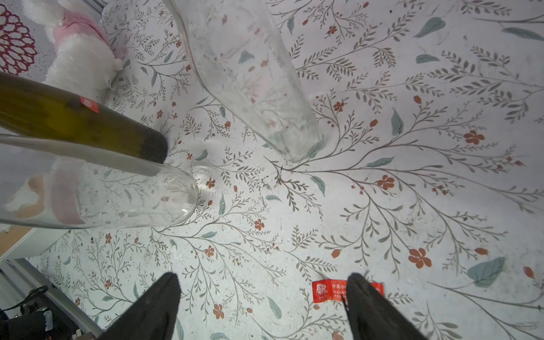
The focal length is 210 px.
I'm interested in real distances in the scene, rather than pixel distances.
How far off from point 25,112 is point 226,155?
239mm

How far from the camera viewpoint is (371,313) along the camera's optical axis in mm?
77

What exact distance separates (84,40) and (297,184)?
0.541 metres

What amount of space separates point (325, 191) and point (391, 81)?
15.3 centimetres

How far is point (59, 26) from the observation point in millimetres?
421

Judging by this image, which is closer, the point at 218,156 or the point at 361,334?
the point at 361,334

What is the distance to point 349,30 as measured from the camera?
0.993 ft

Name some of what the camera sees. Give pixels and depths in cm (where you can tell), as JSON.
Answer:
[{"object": "held bottle", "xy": [121, 195]}, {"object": "loose red label", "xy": [328, 290], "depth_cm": 24.6}]

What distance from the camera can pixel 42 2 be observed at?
1.246 ft

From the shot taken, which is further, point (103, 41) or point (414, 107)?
point (103, 41)

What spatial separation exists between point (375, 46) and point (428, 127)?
0.122m

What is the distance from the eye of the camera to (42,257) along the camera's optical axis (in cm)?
47.8

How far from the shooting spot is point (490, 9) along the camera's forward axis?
245 millimetres

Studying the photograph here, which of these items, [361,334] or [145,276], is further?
[145,276]

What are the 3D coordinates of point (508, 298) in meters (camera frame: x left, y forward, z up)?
(-0.207, 0.196, -0.105)

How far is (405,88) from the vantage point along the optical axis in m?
0.260

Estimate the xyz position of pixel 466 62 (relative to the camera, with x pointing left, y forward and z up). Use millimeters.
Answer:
(-217, 243, 112)

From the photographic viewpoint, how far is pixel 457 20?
254 mm
